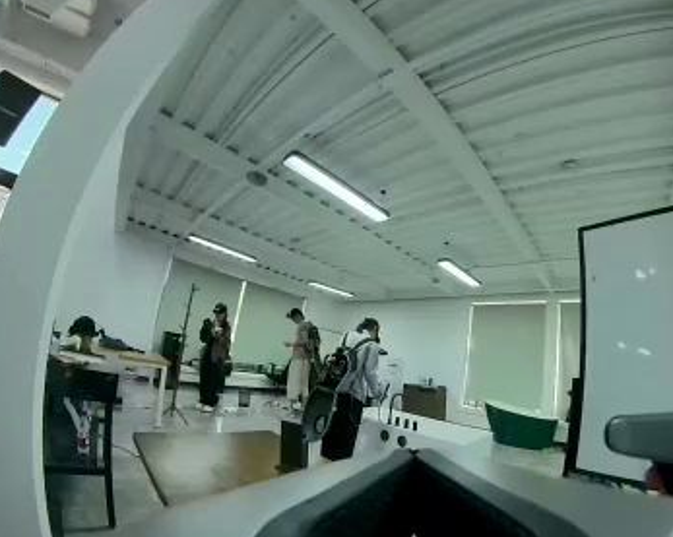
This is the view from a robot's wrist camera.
At what distance from the camera does point (x=635, y=80) appear? Answer: 1.05 m
0.6 m — is point (x=596, y=307) closer than that to the camera? Yes or no? Answer: No
What's the camera's distance to point (x=183, y=293)? Answer: 5.16 m
Relative to the camera, is point (x=293, y=227) farther off than point (x=540, y=61)? Yes or no? Answer: Yes
What distance is point (x=656, y=190) from the camera at? Answer: 1.66 m
